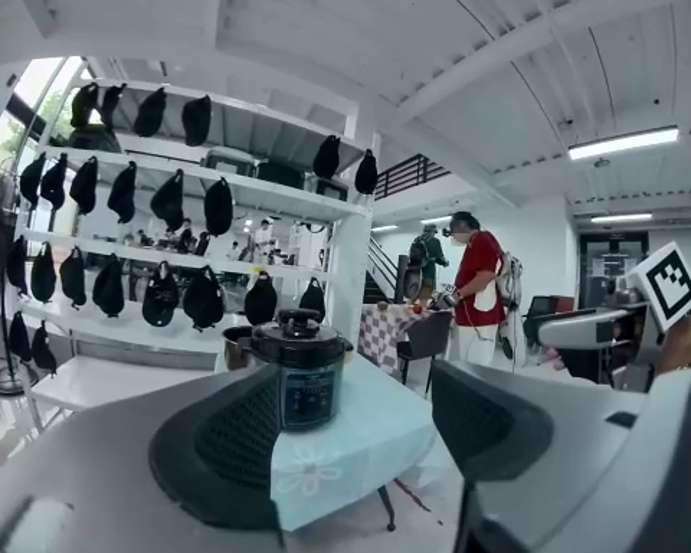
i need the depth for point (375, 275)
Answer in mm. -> Around 5454 millimeters
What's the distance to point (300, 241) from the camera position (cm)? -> Around 546.2 centimeters
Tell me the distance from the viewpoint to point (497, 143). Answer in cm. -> Around 213.8 centimeters
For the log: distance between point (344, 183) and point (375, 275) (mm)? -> Around 4156 millimeters
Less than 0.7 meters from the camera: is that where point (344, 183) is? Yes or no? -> No
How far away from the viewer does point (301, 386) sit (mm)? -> Around 443 millimeters
